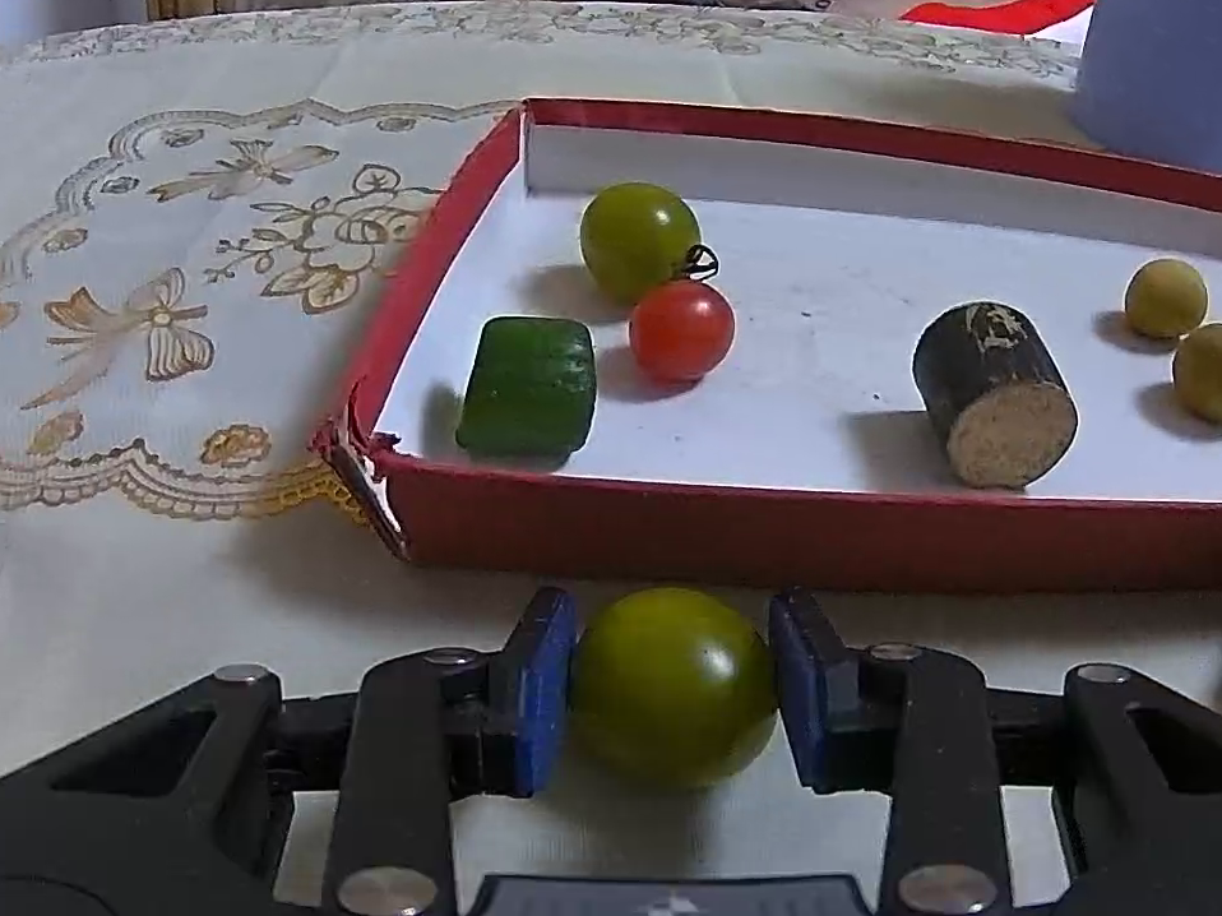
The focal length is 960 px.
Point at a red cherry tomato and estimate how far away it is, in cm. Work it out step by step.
Pixel: (680, 332)
Endpoints: (639, 373), (720, 292)
Apparent size = √((720 - 639)² + (373 - 292)²) = 115 px
True size ≈ 2.9 cm
Distance = focal length · true size / apparent size = 960 · 2.9 / 115 = 24.2 cm
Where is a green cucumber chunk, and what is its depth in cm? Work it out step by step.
Pixel: (530, 385)
Endpoints: (468, 380), (596, 399)
Apparent size = √((596 - 468)² + (399 - 380)²) = 129 px
True size ≈ 2.8 cm
Distance = focal length · true size / apparent size = 960 · 2.8 / 129 = 20.8 cm
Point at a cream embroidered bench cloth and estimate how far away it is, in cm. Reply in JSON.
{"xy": [42, 428], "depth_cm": 21.3}
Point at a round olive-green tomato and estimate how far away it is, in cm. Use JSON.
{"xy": [674, 683], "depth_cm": 13.0}
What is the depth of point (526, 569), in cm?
18.6
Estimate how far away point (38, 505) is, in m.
0.190
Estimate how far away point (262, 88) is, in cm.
44.0
